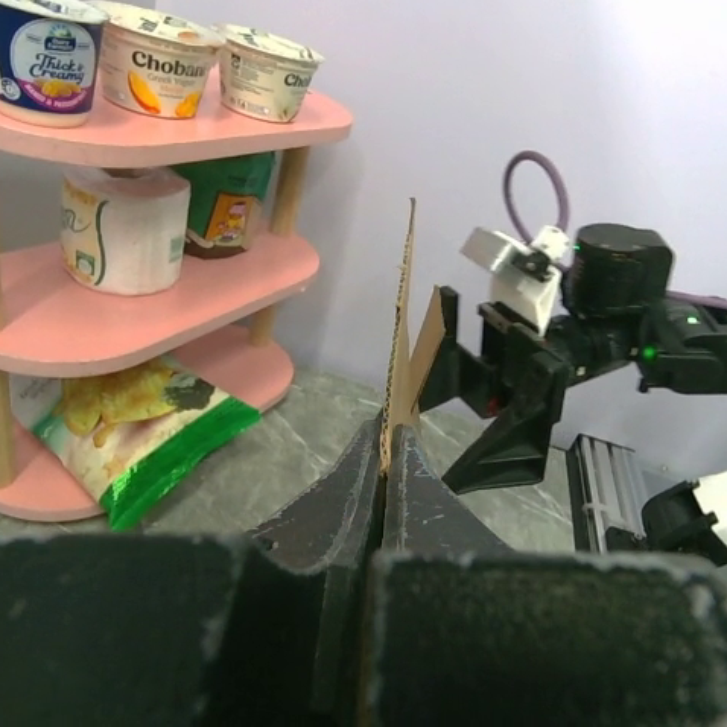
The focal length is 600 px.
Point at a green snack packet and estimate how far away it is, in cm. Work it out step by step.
Location: (131, 429)
Edges: (62, 462), (175, 362)
Span in the image = √((175 - 62)² + (462 - 362)²) = 151 px
Actual span ≈ 13.4 cm
Depth = focal length · actual span / span in the image = 600 · 13.4 / 151 = 53.2 cm
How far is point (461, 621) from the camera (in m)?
0.03
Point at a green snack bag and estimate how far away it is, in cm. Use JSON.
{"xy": [228, 187], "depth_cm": 58.7}
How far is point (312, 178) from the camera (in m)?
0.77
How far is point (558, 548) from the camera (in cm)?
70.8
